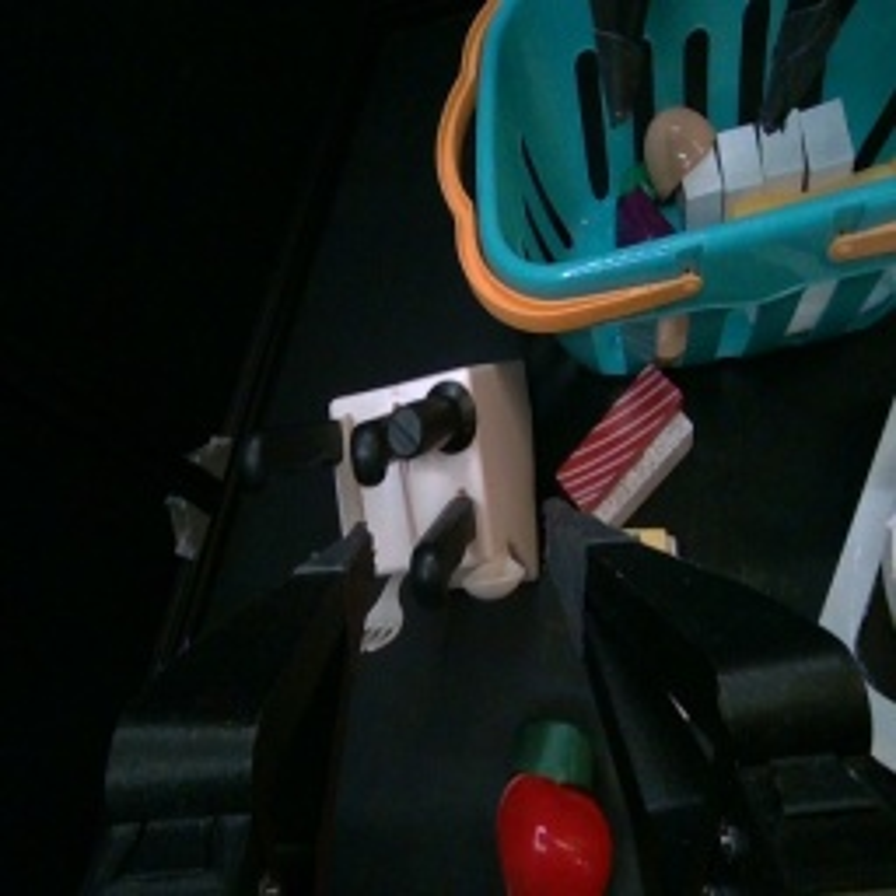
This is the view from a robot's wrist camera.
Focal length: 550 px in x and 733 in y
Report the point-to-point distance between the knife sharpener at (x=449, y=481) and the basket at (x=561, y=313). about 76 millimeters
What's the end-to-end length of the green stem at (x=561, y=754)? about 37 millimeters
